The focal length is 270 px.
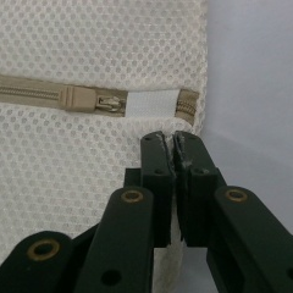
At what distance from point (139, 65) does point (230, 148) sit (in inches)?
2.19

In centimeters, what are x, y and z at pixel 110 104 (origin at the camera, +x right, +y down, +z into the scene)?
(-1.6, -1.9, 12.0)

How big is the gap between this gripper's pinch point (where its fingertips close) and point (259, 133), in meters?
0.039

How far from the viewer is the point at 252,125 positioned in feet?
0.380

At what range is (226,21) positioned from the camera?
5.44 inches

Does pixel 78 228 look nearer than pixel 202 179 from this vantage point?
No

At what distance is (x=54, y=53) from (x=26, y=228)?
0.083m

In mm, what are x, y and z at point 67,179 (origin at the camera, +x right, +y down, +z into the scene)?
(-33, 14, 112)

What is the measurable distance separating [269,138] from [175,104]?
4.3 centimetres

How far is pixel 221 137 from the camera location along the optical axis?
0.117 meters

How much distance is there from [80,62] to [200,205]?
0.304 ft

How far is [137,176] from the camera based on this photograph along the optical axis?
0.085 metres

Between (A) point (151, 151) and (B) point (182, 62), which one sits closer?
(A) point (151, 151)

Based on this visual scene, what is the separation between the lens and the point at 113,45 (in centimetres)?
12.8

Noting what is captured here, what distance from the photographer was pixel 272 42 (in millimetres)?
129

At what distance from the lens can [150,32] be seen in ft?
0.414

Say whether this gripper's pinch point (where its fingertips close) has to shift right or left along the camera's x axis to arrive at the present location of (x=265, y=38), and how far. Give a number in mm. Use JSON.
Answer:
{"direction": "right", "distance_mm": 48}

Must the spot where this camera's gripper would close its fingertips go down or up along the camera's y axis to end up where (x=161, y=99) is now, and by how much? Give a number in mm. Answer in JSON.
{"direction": "up", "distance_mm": 27}

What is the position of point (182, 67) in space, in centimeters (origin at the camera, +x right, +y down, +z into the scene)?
(1.6, -3.5, 11.7)

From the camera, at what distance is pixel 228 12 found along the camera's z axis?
14.0cm

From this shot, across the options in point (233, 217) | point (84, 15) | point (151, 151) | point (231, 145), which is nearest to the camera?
point (233, 217)

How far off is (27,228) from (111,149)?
4.7 centimetres

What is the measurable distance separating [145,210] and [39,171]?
7.1 cm

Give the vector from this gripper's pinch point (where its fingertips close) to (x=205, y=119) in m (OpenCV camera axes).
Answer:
(0.014, -0.018, 0.003)

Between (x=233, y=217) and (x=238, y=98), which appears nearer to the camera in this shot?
(x=233, y=217)

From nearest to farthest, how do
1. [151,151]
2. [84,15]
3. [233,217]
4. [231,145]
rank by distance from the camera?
1. [233,217]
2. [151,151]
3. [231,145]
4. [84,15]

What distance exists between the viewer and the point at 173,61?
11.9 cm
